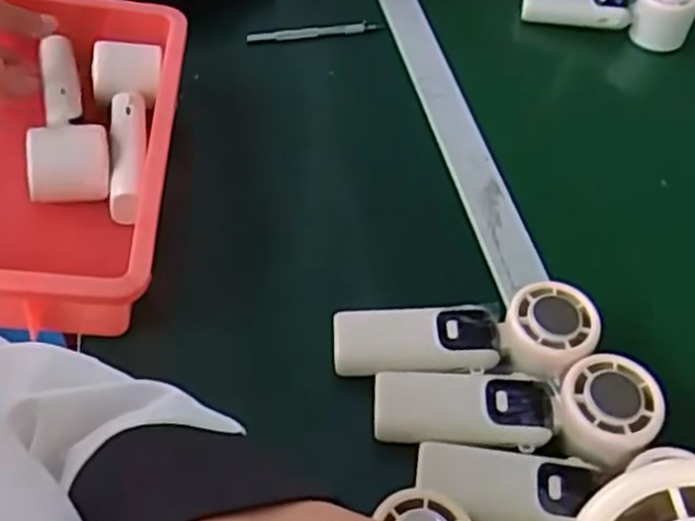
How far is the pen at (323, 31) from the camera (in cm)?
73.8
